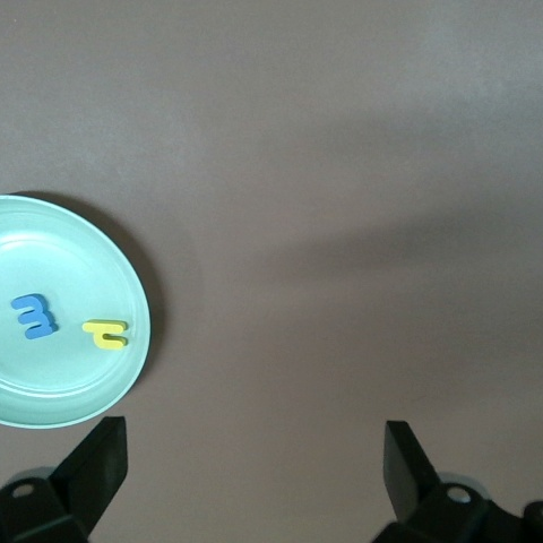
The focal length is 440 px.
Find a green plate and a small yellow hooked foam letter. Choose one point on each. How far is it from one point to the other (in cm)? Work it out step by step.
Green plate: pixel (17, 367), depth ≈ 38.2 cm
Small yellow hooked foam letter: pixel (101, 328), depth ≈ 36.6 cm
Offset across the image ≈ 8.8 cm
Depth offset = 38.2 − 36.6 = 1.6 cm
Straight-line distance = √(offset across the image² + depth offset²) = √(8.8² + 1.6²) = 8.9 cm
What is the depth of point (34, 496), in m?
0.106
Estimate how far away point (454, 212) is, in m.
0.370
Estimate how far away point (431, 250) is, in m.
0.378
